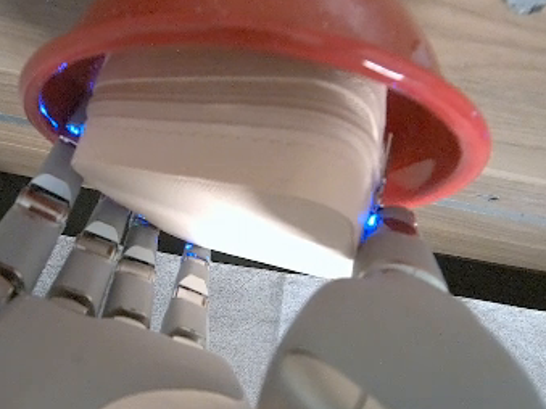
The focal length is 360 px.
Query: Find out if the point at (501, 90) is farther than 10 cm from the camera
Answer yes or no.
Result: Yes.
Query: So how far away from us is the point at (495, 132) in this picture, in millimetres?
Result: 227 mm, roughly.
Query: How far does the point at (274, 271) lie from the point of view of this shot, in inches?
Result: Depth: 20.5 in.
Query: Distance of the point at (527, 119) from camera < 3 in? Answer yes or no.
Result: No.
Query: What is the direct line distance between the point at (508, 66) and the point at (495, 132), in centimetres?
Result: About 6.2 cm, straight-line.
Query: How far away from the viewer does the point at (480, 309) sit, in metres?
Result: Close to 0.609 m.
